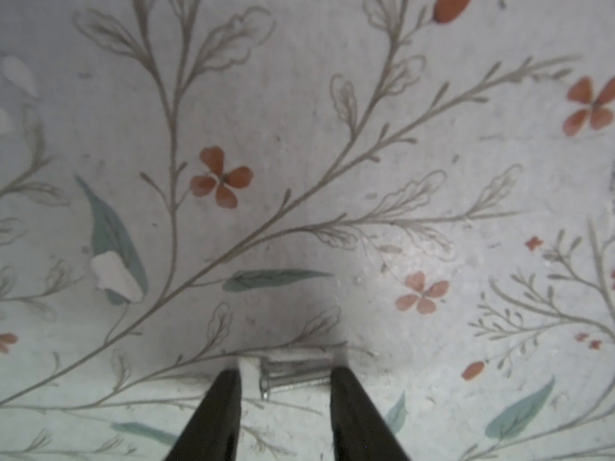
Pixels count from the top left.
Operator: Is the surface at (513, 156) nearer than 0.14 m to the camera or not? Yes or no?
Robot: Yes
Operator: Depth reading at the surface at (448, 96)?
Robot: Roughly 0.062 m
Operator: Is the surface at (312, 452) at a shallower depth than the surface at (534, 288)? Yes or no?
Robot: No
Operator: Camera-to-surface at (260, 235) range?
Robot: Roughly 0.074 m
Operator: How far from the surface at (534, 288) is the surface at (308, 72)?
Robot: Roughly 0.081 m
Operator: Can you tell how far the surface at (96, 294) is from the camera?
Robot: Roughly 0.080 m
